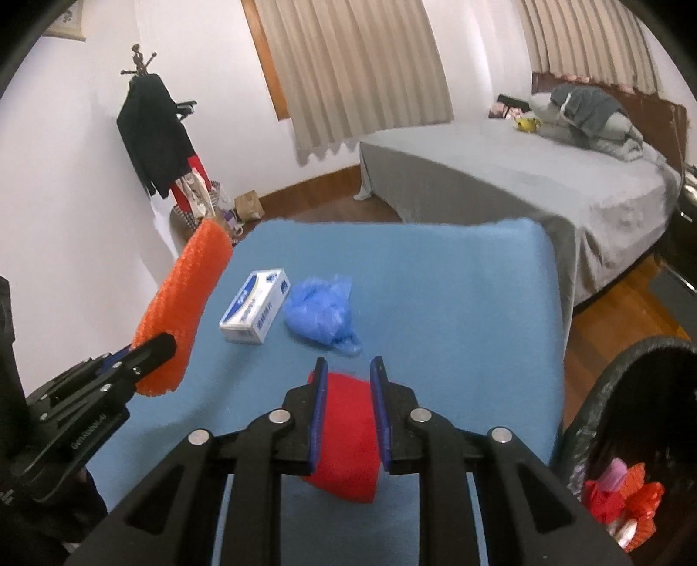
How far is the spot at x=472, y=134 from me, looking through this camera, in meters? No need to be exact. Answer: About 1.24 meters
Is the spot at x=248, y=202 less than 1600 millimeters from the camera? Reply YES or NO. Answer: NO
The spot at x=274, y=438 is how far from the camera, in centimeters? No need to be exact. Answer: About 7 centimeters
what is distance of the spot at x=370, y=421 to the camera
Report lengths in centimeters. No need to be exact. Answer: About 18 centimeters
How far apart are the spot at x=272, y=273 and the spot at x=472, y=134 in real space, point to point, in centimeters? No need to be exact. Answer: About 153 centimeters
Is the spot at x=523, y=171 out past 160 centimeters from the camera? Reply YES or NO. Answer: NO
